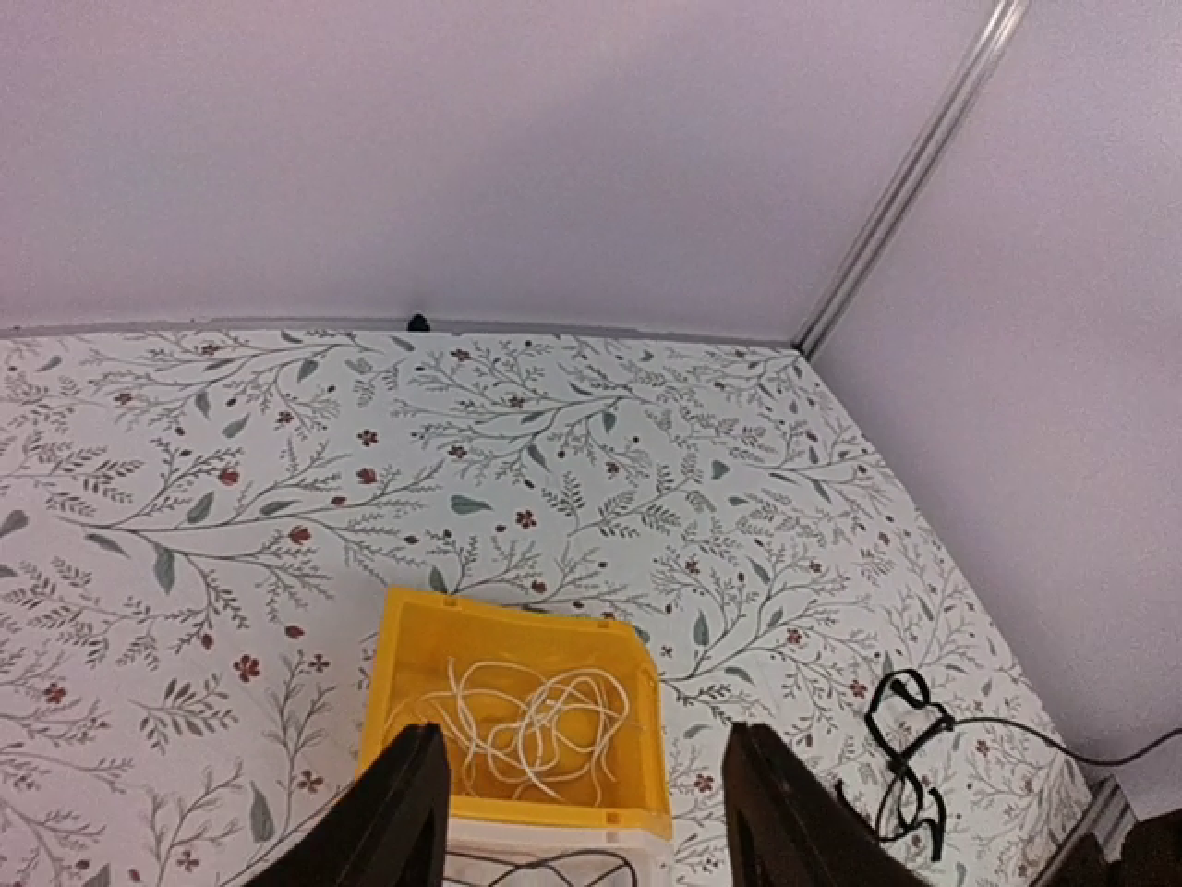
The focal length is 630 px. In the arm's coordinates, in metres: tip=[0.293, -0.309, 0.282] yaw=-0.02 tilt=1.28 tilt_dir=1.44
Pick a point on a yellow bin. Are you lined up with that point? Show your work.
Yellow bin: at (429, 629)
Spot straight below the gripper: (398, 881)
Gap right in the image ≈ -0.009 m (measured parallel to the ground, though from here the point appears right of the landing spot)
Gap up in the image ≈ 0.132 m
Image right, in the arm's axes = (cos(yaw), sin(yaw)) = (cos(-0.02), sin(-0.02)) = (1.000, -0.020)
Image up, in the arm's axes = (-sin(yaw), cos(yaw)) = (0.020, 1.000)
Move = gap right × image right + gap up × image up = -0.009 × (1.000, -0.020) + 0.132 × (0.020, 1.000) = (-0.006, 0.132) m
Goal = tip + move = (0.293, -0.309) + (-0.006, 0.132) = (0.287, -0.177) m
Length of the move = √((-0.006)² + 0.132²) = 0.132 m
Lined up (within 0.02 m)? 0.132 ≥ 0.02, so no
